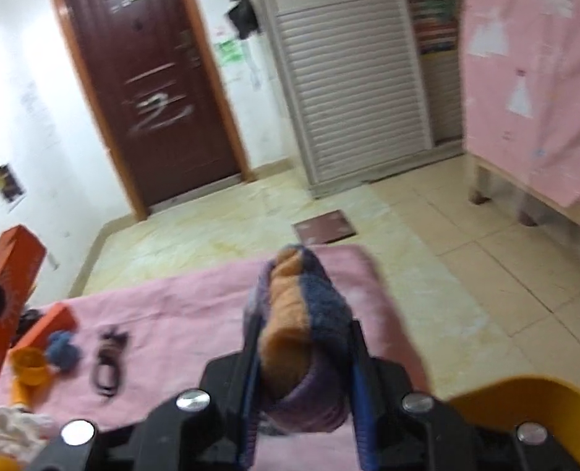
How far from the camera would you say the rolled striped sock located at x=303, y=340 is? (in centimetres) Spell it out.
ten centimetres
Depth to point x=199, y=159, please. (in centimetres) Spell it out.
two hundred sixty-two centimetres
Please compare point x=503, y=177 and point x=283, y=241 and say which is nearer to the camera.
point x=503, y=177
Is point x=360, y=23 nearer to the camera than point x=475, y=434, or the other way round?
point x=475, y=434
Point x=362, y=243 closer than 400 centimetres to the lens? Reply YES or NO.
YES
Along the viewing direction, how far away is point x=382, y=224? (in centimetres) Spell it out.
one hundred seventy-seven centimetres
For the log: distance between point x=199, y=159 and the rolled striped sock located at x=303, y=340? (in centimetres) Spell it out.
two hundred sixty-six centimetres
